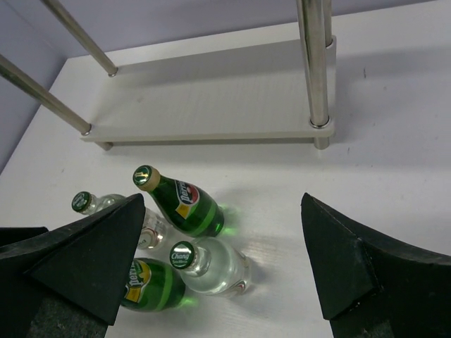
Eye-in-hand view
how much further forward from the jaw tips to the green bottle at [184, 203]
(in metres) 0.107
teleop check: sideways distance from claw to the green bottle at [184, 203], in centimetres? left by 5.5
